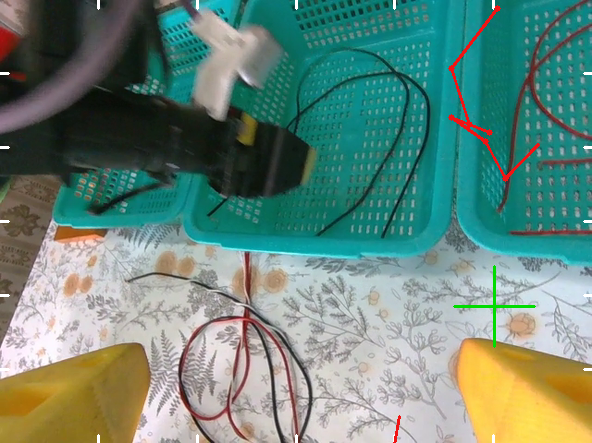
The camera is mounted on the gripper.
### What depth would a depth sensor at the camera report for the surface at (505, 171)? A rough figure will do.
13 inches.

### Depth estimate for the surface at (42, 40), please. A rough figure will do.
8 inches.

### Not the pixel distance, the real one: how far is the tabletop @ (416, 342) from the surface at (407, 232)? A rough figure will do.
4 inches.

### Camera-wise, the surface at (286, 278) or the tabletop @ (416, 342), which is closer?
The tabletop @ (416, 342).

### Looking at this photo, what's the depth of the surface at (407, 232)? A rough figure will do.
15 inches.

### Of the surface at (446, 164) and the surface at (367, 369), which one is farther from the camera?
The surface at (367, 369).

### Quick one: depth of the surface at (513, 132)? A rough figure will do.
14 inches.

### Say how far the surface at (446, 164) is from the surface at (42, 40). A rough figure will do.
10 inches.

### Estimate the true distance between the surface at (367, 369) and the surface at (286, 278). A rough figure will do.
5 inches.

